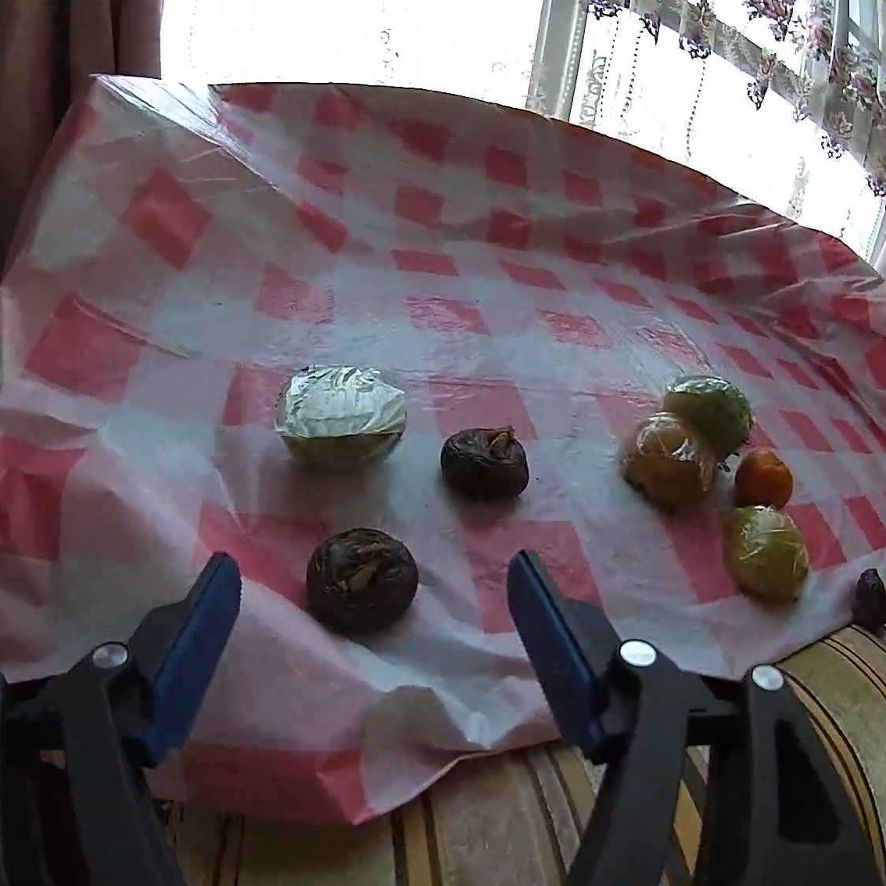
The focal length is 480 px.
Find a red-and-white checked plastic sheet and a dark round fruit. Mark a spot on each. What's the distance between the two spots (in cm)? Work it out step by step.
Red-and-white checked plastic sheet: pixel (532, 271), depth ≈ 46.2 cm
Dark round fruit: pixel (362, 575), depth ≈ 15.9 cm
Gap in the image plane ≈ 27.6 cm
Depth gap = 46.2 - 15.9 = 30.3 cm
Straight-line distance = √(gap in the image plane² + depth gap²) = √(27.6² + 30.3²) = 41.0 cm
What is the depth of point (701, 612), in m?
0.178
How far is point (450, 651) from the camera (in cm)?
16.2
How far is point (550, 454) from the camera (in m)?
0.249
